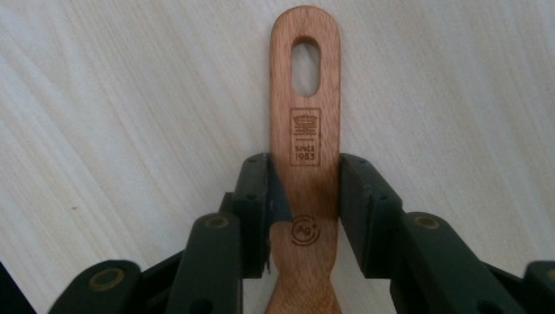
Give the depth of the spot at pixel <482, 172> relative to the camera. I need it in centimeters.
Answer:
11.5 centimeters.
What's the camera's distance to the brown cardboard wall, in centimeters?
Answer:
I don't see the brown cardboard wall anywhere in the frame.
In this picture, how far from the camera is the wooden utensil handle, in centimeters?
Answer:
I'd estimate 8.7 centimeters.
